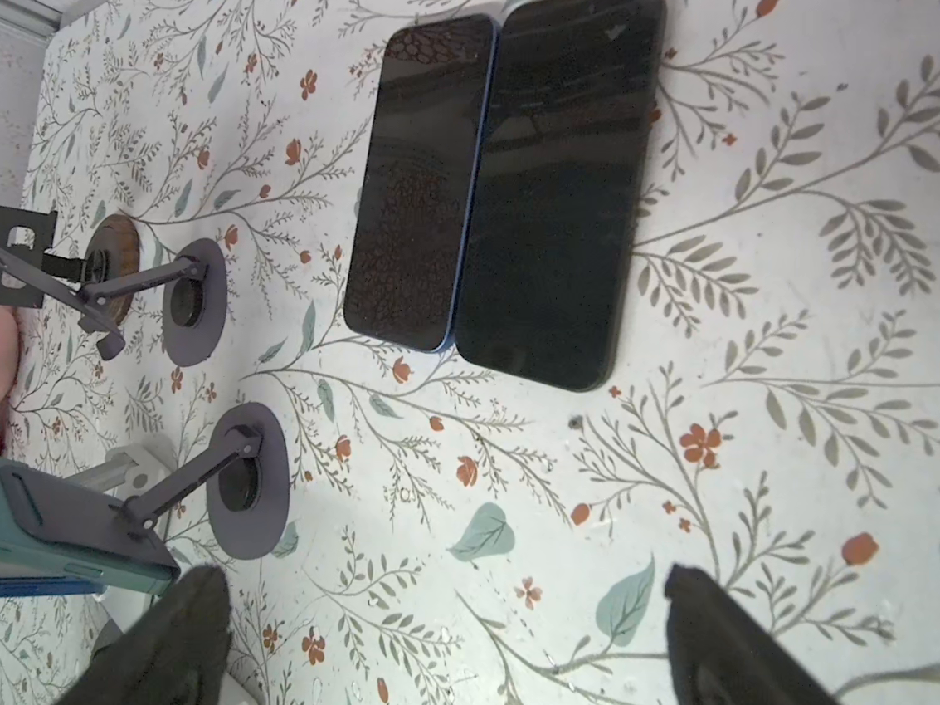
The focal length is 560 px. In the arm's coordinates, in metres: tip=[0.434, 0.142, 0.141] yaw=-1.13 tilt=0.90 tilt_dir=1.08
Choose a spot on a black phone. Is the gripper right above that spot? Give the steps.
Black phone: at (577, 45)
Where the gripper would land: (661, 501)
Gap right in the picture ≈ -0.014 m
Gap up in the picture ≈ 0.163 m
Picture right, in the arm's axes = (cos(yaw), sin(yaw)) = (cos(-1.13), sin(-1.13)) = (0.427, -0.904)
Picture up, in the arm's axes = (-sin(yaw), cos(yaw)) = (0.904, 0.427)
Move = gap right × picture right + gap up × picture up = -0.014 × (0.427, -0.904) + 0.163 × (0.904, 0.427) = (0.141, 0.082) m
Goal = tip + move = (0.434, 0.142) + (0.141, 0.082) = (0.575, 0.224) m
Length of the move = √(0.141² + 0.082²) = 0.163 m
Lined up (within 0.02 m)? 0.163 ≥ 0.02, so no
